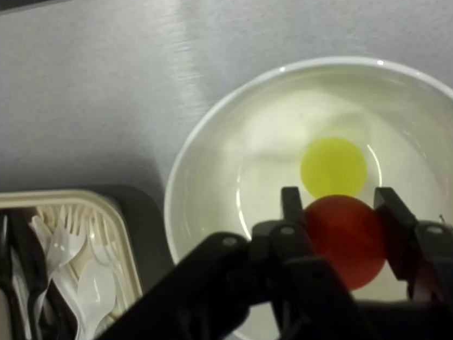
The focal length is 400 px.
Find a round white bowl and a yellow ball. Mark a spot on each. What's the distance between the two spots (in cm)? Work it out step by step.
Round white bowl: pixel (203, 182), depth ≈ 24.7 cm
Yellow ball: pixel (331, 163), depth ≈ 24.1 cm
Difference across the image ≈ 8.0 cm
Depth difference = 24.7 − 24.1 = 0.6 cm
Straight-line distance = √(difference across the image² + depth difference²) = √(8.0² + 0.6²) = 8.0 cm
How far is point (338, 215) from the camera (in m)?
0.156
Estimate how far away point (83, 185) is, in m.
0.303
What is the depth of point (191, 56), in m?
0.261
